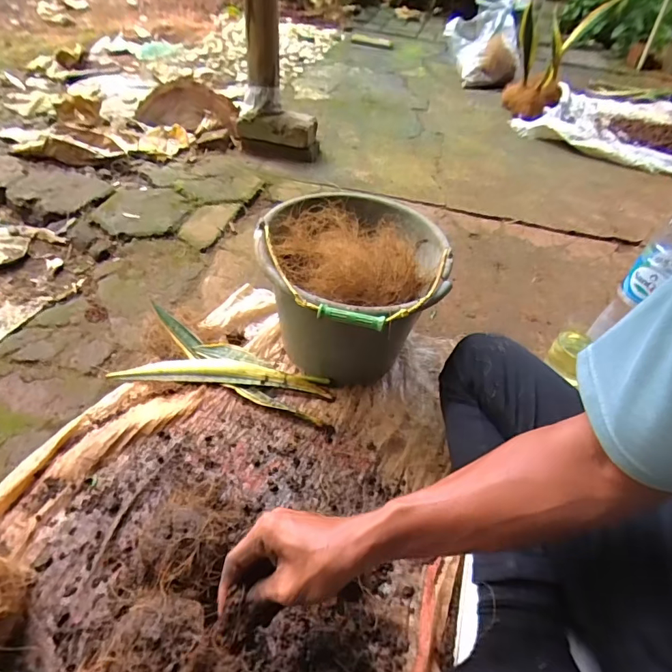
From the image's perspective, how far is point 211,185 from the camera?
1.11m

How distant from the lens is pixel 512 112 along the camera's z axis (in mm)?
1738

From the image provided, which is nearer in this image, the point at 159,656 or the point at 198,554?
the point at 159,656

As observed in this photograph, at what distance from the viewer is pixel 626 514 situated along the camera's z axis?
0.33m

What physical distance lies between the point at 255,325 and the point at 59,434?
0.32 m

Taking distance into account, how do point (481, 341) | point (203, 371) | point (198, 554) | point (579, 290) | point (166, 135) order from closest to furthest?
point (198, 554) → point (481, 341) → point (203, 371) → point (579, 290) → point (166, 135)

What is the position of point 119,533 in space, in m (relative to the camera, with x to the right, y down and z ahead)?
(-0.243, 0.221, 0.515)

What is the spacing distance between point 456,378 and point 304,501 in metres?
0.24

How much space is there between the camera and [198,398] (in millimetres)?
651

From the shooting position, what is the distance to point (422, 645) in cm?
45.1

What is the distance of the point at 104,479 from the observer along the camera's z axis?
0.56 meters

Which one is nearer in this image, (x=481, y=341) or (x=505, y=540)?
(x=505, y=540)

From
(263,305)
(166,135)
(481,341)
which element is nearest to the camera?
(481,341)

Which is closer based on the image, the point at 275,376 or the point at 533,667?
the point at 533,667

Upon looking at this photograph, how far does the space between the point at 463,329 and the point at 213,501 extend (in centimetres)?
51.6

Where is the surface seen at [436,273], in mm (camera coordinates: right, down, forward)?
(135, -84, 595)

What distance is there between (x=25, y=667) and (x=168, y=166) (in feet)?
3.71

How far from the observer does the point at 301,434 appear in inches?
24.60

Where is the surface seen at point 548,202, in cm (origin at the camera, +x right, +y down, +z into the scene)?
(60.1, -37.5, 125.1)

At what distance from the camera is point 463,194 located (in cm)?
121.8

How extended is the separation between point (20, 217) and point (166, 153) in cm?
43.9

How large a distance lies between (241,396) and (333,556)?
343 mm

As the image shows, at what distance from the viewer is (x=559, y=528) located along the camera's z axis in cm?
34.2
